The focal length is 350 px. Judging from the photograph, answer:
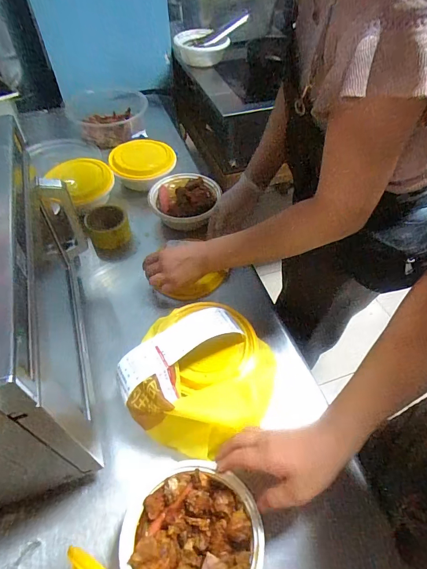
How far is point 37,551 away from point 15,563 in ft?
0.084

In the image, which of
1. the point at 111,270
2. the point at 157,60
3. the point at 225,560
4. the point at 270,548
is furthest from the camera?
the point at 157,60

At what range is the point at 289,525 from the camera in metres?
0.488

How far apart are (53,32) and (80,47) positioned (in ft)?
0.355

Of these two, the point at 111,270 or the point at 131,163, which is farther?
the point at 131,163

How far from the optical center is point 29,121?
1.041 m

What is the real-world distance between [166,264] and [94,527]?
1.337ft

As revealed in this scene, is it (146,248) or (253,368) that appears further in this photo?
(146,248)

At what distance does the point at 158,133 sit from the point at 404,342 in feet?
2.881

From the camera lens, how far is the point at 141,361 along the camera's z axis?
510mm

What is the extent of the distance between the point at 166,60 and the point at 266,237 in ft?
2.697

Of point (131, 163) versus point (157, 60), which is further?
point (157, 60)

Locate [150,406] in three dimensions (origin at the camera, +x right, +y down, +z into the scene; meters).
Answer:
(-0.086, 0.166, 0.479)

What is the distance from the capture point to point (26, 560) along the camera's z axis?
44.6cm

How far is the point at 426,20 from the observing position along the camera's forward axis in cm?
32.8

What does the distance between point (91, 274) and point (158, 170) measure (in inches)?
12.00

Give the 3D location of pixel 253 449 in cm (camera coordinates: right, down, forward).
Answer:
(4.8, 20.0, 42.6)

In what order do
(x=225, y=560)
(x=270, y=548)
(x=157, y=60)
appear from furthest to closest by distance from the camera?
(x=157, y=60)
(x=270, y=548)
(x=225, y=560)

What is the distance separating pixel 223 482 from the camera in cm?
46.5

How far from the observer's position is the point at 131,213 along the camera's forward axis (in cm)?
81.1

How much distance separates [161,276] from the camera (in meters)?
0.657

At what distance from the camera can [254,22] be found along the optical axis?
1.017m

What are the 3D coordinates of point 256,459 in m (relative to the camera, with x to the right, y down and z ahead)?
(0.051, 0.208, 0.417)
